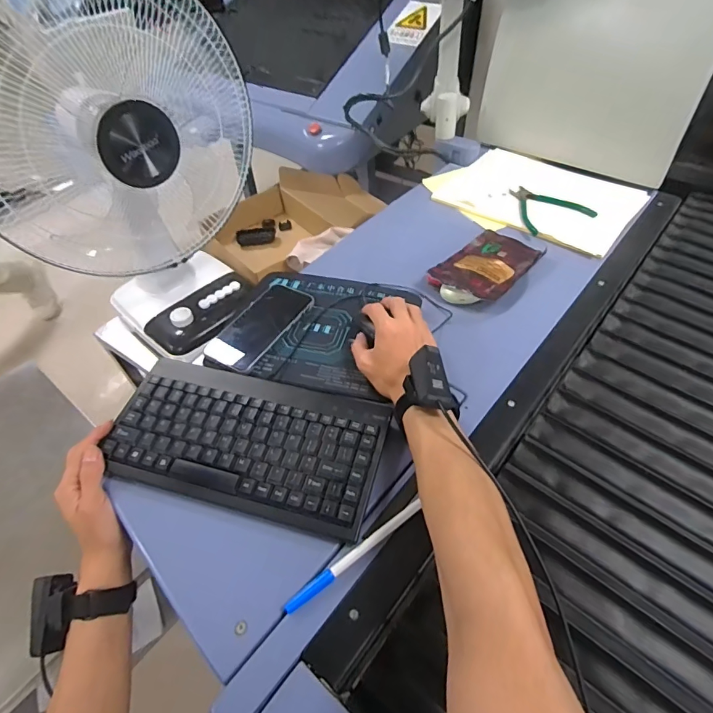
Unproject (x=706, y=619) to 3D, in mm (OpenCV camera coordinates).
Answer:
(302, 227, 375)

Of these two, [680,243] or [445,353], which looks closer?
[445,353]

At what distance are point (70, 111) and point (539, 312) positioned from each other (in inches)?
31.06

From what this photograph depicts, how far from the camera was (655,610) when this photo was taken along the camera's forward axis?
1.243ft

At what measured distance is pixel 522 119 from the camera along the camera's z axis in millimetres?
871

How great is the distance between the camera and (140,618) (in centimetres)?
76.7

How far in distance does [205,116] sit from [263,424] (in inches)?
24.96

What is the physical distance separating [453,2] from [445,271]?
0.49 metres

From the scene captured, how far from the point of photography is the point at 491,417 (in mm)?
496

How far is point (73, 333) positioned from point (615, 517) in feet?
7.23

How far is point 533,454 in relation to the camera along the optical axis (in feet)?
1.54

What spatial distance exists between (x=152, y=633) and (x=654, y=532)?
80.7 centimetres

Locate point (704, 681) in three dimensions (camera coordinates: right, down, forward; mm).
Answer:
(281, 262, 351)

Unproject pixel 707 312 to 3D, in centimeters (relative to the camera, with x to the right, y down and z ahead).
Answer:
(48.7, -6.1, 60.1)

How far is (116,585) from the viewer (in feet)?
1.47

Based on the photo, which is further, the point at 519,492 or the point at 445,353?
the point at 445,353

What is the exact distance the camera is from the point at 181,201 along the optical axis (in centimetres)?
85.8

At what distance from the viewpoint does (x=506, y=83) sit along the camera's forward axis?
0.85 meters

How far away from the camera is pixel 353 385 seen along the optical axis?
527 mm

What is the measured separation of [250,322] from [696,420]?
1.820 feet

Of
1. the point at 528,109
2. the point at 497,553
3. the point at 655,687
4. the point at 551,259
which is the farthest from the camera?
the point at 528,109

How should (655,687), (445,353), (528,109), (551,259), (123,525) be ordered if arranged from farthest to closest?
(528,109), (551,259), (445,353), (123,525), (655,687)

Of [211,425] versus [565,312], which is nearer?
[211,425]
